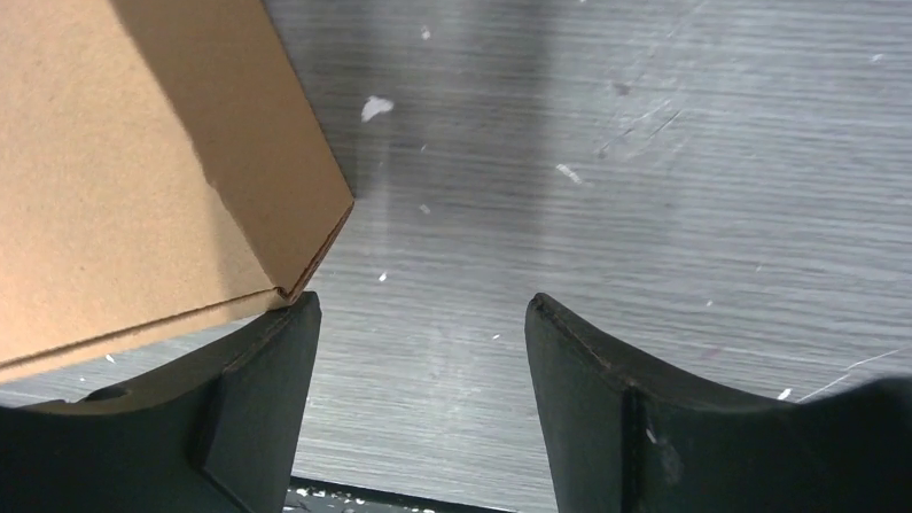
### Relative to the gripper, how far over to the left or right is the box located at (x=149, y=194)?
Left: 62 mm

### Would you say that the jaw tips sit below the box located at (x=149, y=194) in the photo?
Yes

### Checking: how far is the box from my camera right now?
116 mm

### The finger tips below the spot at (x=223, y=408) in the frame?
No

